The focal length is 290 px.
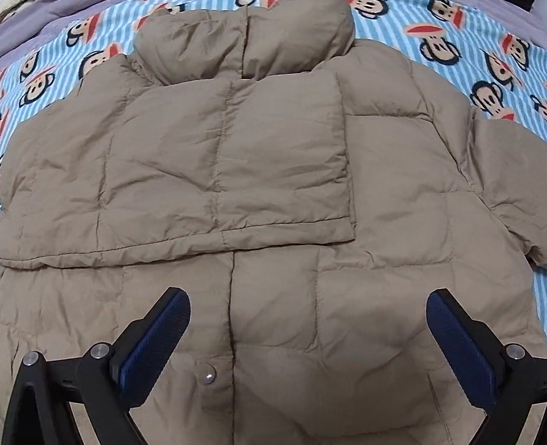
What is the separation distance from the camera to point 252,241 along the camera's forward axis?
0.193 m

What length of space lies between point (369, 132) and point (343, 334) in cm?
15.5

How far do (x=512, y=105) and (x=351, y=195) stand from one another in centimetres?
29.4

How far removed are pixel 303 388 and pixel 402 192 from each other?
0.153m

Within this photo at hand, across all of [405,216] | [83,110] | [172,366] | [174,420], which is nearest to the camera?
[174,420]

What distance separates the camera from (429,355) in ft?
0.531

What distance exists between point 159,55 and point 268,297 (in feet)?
0.770

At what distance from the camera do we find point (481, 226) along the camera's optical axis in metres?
0.178

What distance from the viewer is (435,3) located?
0.953ft

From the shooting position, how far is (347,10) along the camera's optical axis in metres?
0.214

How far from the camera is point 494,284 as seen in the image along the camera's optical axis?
16.4 centimetres

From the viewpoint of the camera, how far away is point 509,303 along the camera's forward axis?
0.160 metres

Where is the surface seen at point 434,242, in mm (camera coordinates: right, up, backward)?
(114, -15, -181)

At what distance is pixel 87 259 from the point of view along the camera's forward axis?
19.0 centimetres

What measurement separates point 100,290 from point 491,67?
52.2 centimetres

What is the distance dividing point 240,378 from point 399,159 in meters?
0.195

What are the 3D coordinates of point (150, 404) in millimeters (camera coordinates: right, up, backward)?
(-85, -120, -149)

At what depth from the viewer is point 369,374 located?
15.8 cm

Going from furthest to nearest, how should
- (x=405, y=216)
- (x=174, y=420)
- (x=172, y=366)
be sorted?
(x=405, y=216)
(x=172, y=366)
(x=174, y=420)

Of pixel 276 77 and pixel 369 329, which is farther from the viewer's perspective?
pixel 276 77

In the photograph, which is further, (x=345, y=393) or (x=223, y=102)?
(x=223, y=102)

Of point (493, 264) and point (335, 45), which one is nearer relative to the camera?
point (493, 264)

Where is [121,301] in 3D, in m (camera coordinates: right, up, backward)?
(-0.114, -0.058, -0.185)
